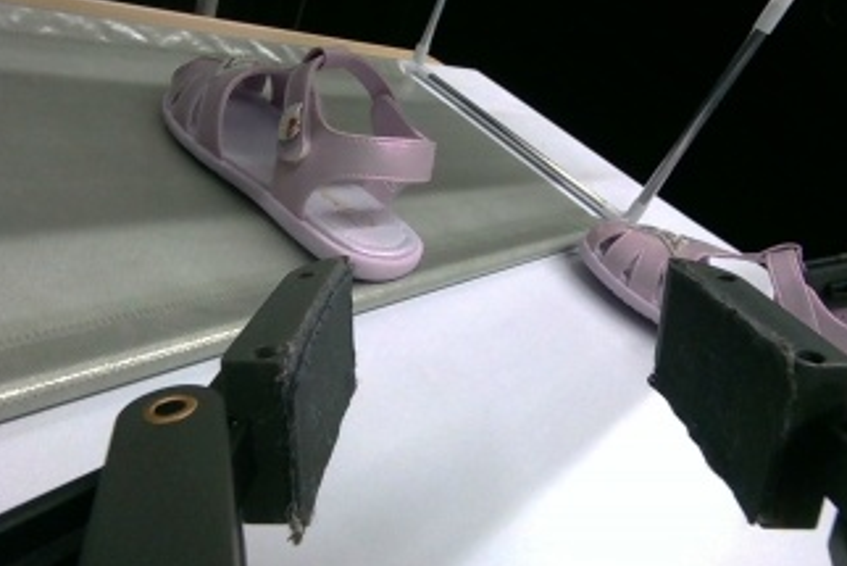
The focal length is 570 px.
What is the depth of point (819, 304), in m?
0.283
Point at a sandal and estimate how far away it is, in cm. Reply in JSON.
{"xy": [324, 175], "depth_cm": 22.5}
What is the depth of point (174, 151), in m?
0.272
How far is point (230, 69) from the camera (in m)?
0.272
